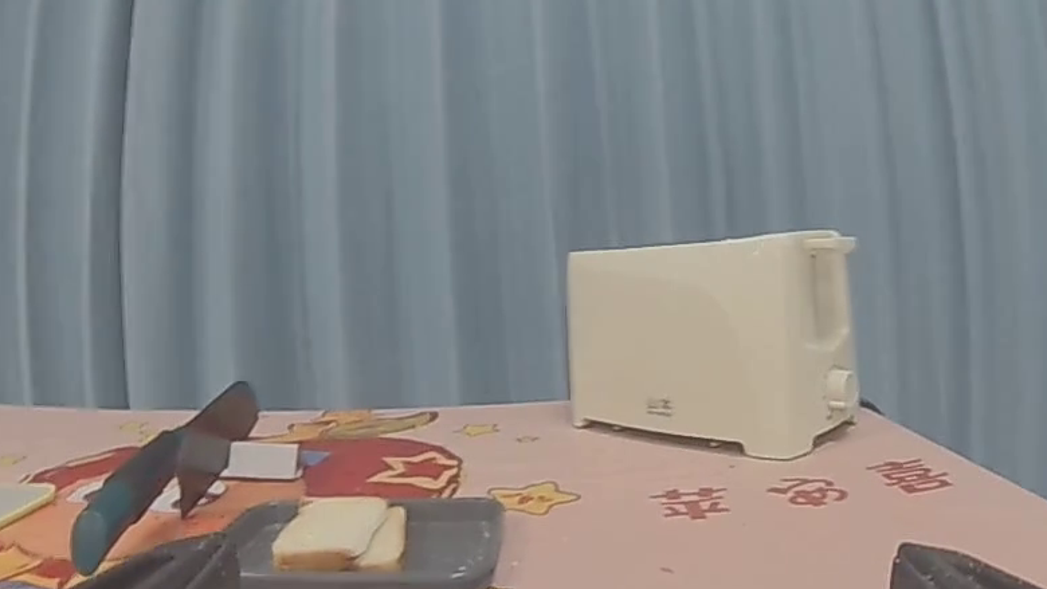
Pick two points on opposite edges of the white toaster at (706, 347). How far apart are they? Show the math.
Actual size ≈ 23.4 cm
Edge pixels: (570, 353), (853, 342)
Apparent size = √((853 - 570)² + (353 - 342)²) = 283 px
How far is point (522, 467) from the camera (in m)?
0.484
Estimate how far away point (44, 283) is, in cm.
119.7
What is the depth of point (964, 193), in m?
1.196
